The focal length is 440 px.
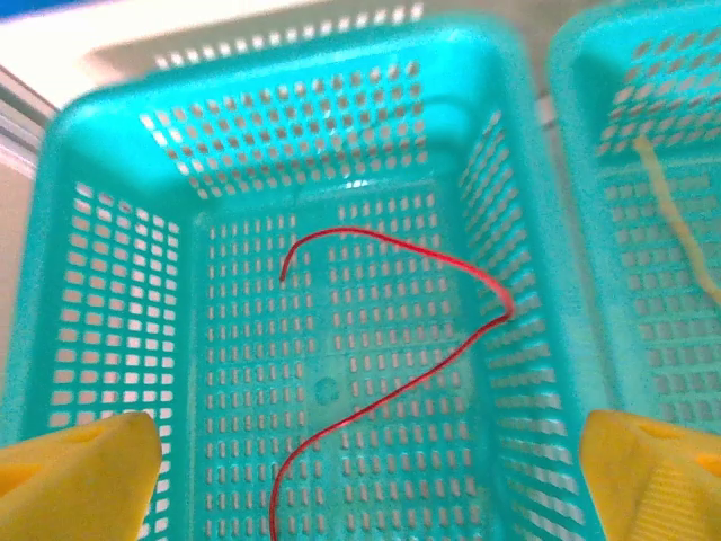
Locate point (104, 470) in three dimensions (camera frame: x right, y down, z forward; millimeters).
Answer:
(-45, 35, 77)

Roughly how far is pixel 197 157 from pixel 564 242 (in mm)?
229

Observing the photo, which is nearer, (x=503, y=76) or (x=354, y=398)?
(x=503, y=76)

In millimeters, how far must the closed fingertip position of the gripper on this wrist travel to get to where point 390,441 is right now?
189

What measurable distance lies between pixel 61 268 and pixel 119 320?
45 millimetres

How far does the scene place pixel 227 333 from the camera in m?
0.304

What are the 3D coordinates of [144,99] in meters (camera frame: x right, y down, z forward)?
(-0.123, -0.096, 0.249)

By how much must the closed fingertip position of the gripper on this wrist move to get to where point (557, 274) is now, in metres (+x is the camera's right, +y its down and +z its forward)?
(0.077, -0.033, 0.085)

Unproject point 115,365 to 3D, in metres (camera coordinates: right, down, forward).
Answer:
(-0.141, 0.055, 0.253)

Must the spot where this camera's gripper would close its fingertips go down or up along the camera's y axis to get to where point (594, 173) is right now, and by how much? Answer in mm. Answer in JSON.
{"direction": "up", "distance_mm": 76}

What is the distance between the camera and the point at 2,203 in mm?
300

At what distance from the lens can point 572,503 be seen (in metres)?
0.171

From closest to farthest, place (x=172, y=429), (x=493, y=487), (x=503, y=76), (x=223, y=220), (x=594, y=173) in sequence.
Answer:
(x=594, y=173)
(x=503, y=76)
(x=493, y=487)
(x=172, y=429)
(x=223, y=220)

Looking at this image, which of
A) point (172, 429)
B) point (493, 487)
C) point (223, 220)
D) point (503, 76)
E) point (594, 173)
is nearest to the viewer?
point (594, 173)

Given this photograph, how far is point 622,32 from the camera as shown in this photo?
0.208 metres

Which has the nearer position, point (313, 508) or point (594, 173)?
point (594, 173)

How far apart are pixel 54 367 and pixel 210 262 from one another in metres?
0.122

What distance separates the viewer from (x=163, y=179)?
0.984ft

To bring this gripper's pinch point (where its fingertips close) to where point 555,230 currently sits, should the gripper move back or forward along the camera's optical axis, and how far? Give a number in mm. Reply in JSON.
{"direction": "forward", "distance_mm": 89}

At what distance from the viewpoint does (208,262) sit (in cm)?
32.0

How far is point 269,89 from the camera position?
24.7 centimetres

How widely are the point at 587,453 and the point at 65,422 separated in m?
0.238

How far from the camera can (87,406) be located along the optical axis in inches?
9.17

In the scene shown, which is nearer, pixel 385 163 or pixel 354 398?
pixel 354 398

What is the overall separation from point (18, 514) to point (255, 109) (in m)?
0.237

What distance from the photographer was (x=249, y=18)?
0.256m

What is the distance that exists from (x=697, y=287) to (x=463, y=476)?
0.177 m
